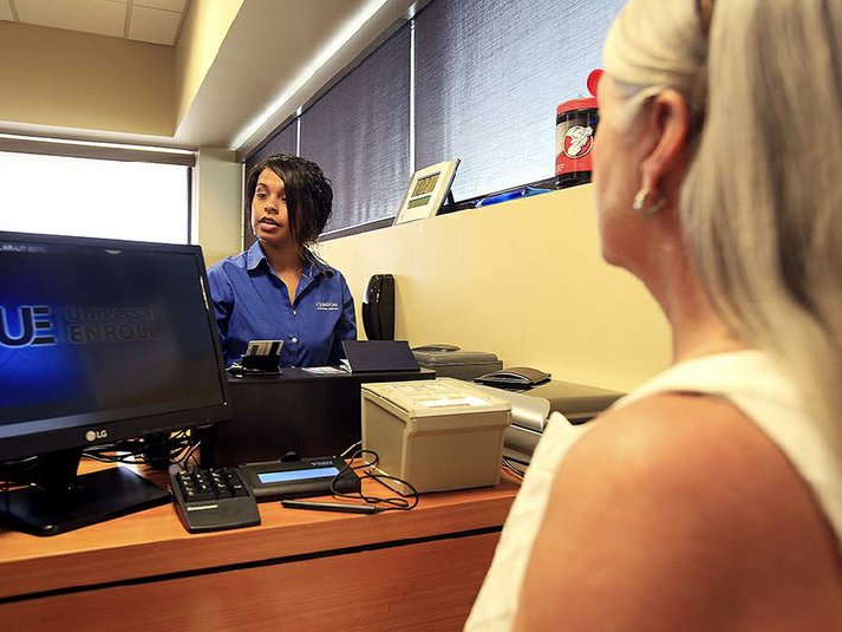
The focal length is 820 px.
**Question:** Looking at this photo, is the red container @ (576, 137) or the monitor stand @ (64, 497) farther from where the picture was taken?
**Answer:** the red container

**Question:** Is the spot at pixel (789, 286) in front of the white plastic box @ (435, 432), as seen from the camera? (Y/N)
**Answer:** Y

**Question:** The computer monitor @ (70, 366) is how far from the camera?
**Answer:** 1.08 metres

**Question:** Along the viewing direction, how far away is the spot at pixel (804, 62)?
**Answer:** 0.64 metres

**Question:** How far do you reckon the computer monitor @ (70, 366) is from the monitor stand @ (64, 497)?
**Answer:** 0.17 metres

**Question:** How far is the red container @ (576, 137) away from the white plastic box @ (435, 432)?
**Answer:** 0.75 metres

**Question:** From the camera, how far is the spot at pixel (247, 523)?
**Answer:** 1.03 metres

